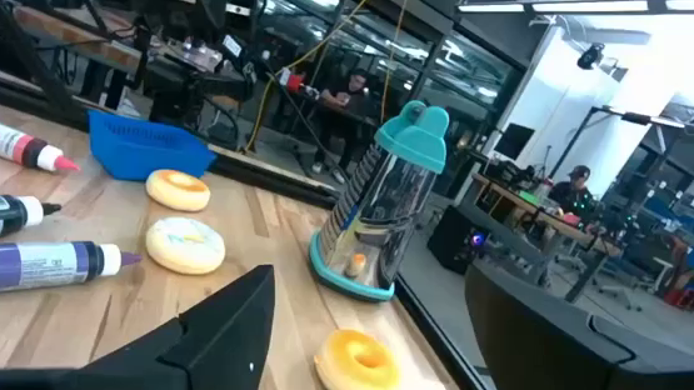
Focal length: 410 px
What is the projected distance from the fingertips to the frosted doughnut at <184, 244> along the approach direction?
Around 27.9 cm
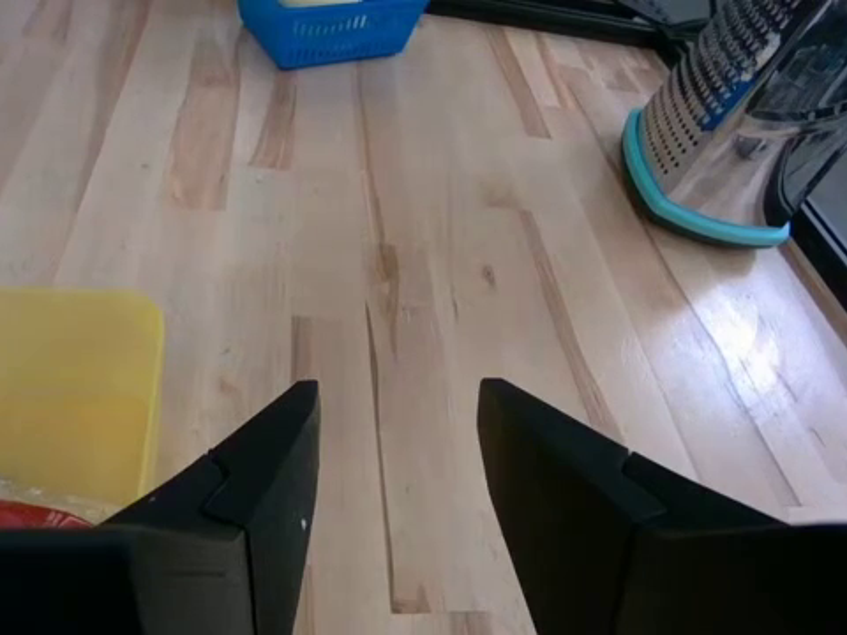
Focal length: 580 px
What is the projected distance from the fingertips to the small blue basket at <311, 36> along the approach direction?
Around 42.0 cm
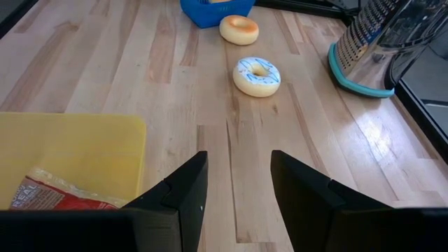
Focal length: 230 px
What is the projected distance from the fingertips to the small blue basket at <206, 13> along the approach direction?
Around 41.7 cm
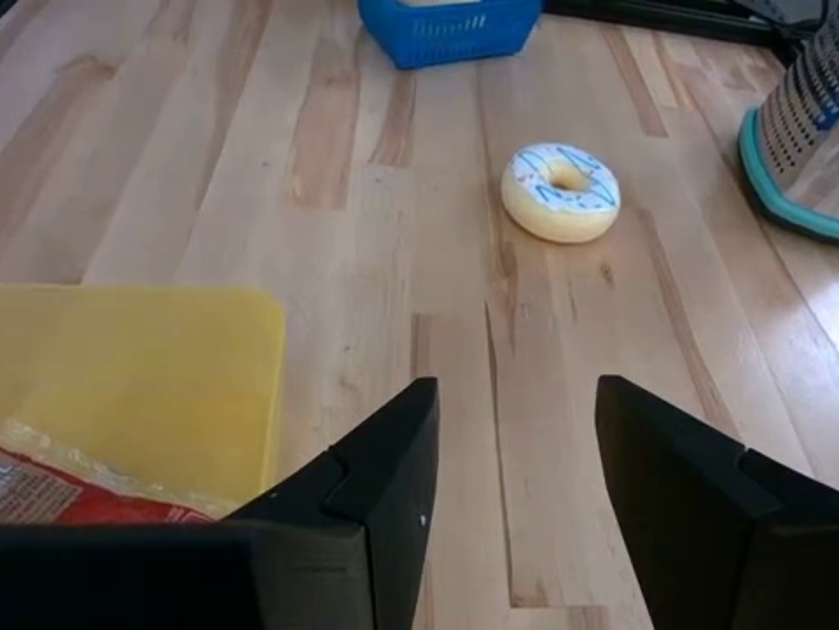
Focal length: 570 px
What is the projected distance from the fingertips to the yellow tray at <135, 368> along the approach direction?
Around 13.8 cm
